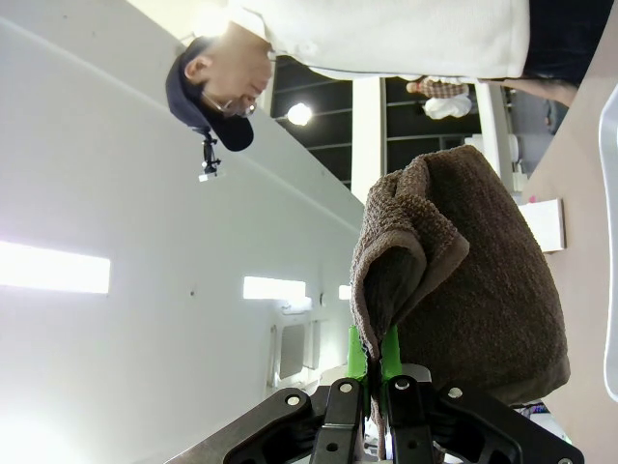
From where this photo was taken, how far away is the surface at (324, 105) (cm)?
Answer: 673.9 centimeters.
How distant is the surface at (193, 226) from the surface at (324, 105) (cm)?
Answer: 541.2 centimeters.
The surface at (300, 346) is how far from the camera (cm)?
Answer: 342.7 centimeters.
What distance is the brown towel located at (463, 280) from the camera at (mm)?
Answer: 148 millimeters.
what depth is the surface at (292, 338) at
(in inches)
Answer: 128.9 inches.
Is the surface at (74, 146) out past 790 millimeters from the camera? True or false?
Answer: True.
